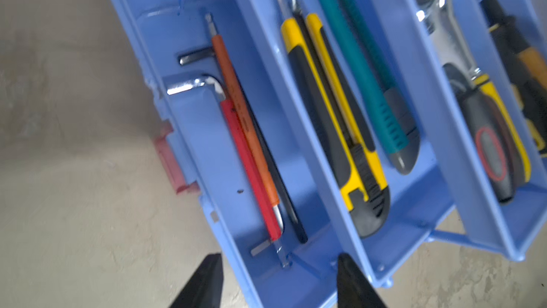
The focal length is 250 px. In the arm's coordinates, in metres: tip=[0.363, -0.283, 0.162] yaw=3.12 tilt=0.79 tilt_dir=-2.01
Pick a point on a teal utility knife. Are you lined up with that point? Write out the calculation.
Teal utility knife: pixel (387, 111)
Where the gripper would land if lowered straight down: (233, 238)
Gap right in the image: about 0.104 m
Gap up in the image: about 0.079 m
Image right, in the arm's axes = (cos(yaw), sin(yaw)) = (cos(3.12), sin(3.12)) = (-1.000, 0.022)
Image up, in the arm's axes = (-sin(yaw), cos(yaw)) = (-0.022, -1.000)
Move = gap right * image right + gap up * image up = 0.104 * (-1.000, 0.022) + 0.079 * (-0.022, -1.000) = (-0.106, -0.077) m
New position = tip + move = (0.363, -0.283) + (-0.106, -0.077) = (0.257, -0.360) m
Length of the move = sqrt((-0.106)^2 + (-0.077)^2) = 0.131 m
Lined up (within 0.02 m)? 0.131 >= 0.02, so no
